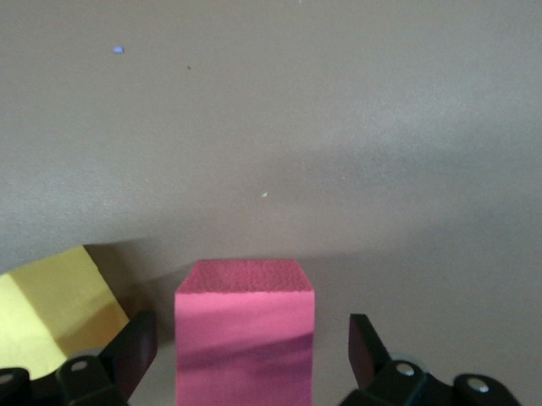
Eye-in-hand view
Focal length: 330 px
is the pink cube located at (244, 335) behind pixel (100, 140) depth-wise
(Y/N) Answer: N.
